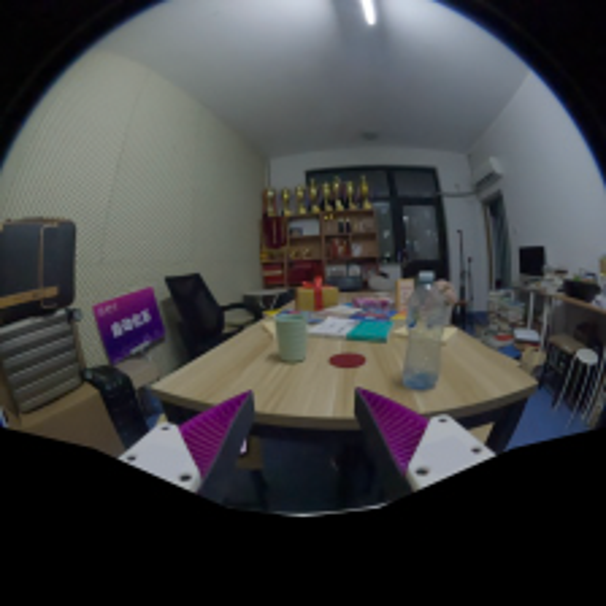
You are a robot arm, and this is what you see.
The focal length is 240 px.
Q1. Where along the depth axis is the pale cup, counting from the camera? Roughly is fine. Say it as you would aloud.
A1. Two feet.

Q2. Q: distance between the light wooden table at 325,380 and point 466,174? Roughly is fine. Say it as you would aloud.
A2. Fifteen feet.

